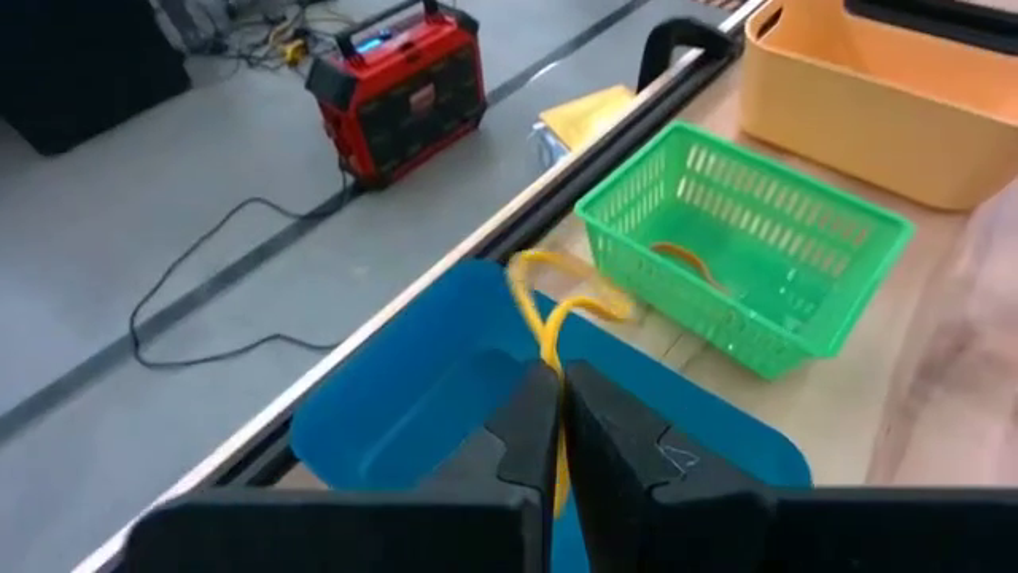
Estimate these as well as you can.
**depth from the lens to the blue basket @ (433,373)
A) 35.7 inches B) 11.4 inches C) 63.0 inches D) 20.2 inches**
B

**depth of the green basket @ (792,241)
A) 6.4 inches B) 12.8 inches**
B

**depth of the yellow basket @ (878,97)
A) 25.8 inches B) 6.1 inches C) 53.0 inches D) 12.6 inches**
D

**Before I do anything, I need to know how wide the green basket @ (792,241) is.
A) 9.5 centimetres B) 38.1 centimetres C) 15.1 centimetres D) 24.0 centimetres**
C

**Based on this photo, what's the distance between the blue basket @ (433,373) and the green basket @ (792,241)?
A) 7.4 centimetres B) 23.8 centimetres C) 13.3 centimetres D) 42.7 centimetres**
B

